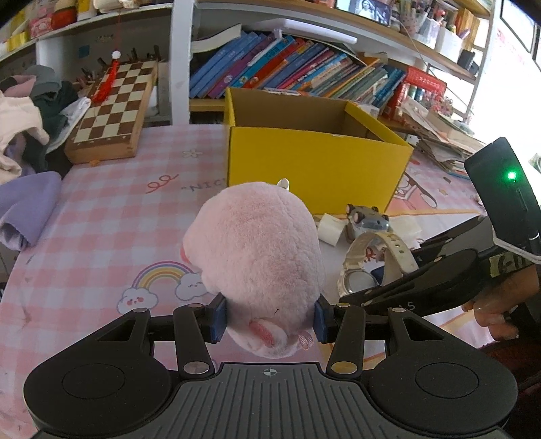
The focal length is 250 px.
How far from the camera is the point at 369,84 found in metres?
0.61

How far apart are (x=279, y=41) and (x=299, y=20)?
145mm

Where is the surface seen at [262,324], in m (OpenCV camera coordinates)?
(-0.004, 0.042, 0.112)

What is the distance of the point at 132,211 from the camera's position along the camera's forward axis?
29.6 centimetres

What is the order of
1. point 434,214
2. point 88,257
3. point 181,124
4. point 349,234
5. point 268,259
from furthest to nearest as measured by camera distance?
point 181,124
point 434,214
point 349,234
point 88,257
point 268,259

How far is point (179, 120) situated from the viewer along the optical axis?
1.689ft

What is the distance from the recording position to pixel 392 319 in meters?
0.08

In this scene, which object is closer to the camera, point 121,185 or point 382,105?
point 121,185

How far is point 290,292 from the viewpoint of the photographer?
0.11 metres

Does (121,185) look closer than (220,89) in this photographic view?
Yes

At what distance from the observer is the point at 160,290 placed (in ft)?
0.73

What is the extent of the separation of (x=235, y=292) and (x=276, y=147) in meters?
0.18

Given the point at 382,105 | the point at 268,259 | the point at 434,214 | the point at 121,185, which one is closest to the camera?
the point at 268,259

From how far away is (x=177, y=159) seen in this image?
15.87 inches

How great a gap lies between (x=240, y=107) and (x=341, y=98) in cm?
37.9

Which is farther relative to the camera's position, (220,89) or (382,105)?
(382,105)

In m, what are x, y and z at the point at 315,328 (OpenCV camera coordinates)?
(0.021, 0.044, 0.109)

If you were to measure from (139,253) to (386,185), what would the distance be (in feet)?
1.07

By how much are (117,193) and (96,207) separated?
4.1 cm

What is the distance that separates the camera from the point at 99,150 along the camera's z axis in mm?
354

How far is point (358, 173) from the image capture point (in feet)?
0.98

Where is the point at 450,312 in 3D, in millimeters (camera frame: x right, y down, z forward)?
(222, 98, 243)

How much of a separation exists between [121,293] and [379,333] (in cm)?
22.8
